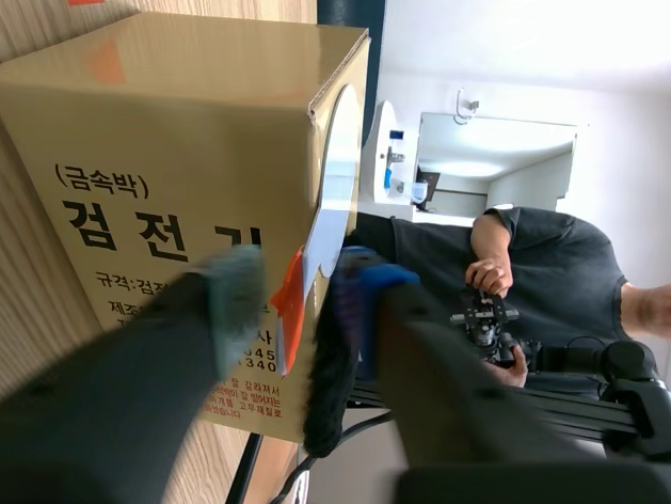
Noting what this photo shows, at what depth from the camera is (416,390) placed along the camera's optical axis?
3.04 inches

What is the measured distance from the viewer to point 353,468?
8.911ft

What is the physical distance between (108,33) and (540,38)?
2349 mm

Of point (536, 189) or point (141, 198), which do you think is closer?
point (141, 198)

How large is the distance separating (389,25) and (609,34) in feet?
3.36

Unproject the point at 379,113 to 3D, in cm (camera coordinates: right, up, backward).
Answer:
(24.5, 77.3, -232.8)

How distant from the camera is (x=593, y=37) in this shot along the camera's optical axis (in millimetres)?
1922

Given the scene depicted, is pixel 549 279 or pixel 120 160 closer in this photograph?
pixel 120 160

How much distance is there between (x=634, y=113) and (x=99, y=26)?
10.021 feet

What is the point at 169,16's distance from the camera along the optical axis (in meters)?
0.18

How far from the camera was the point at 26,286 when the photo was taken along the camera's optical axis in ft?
0.49

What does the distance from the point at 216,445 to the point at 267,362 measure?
22.8 centimetres

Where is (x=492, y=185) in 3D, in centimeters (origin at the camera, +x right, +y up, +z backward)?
(126.0, 53.6, -333.1)

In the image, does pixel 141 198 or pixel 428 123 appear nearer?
pixel 141 198

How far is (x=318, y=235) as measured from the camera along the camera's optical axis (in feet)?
0.42

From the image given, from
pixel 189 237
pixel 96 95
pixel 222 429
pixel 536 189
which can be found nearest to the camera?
pixel 96 95

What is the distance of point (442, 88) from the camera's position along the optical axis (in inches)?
104.88

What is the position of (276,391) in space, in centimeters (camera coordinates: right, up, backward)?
(-2.6, -6.2, -18.7)

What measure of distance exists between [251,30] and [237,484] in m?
0.43

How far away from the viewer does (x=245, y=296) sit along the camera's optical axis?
0.346 feet

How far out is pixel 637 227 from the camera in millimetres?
2497

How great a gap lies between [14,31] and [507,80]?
286.2 centimetres

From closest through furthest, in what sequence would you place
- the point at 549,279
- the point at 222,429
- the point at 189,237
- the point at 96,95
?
the point at 96,95 < the point at 189,237 < the point at 222,429 < the point at 549,279
